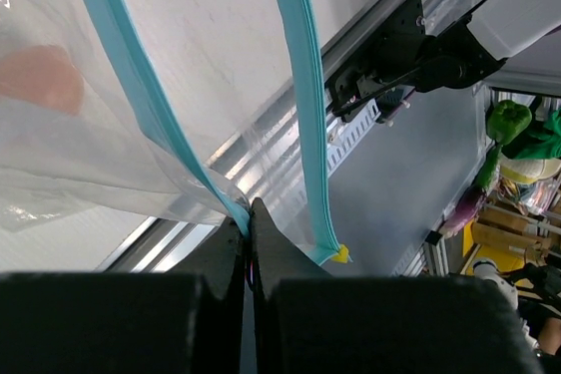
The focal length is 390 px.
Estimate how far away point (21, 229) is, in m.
0.286
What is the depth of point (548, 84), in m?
0.698
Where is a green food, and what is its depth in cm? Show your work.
Pixel: (511, 118)
Edges: (496, 142), (518, 104)
Size in pixels = sqrt((518 - 496)^2 + (142 - 104)^2) = 44 px
Actual size ≈ 9.1 cm
Depth = focal length * actual size / size in pixels = 390 * 9.1 / 44 = 80.7 cm
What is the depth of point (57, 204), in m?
0.298
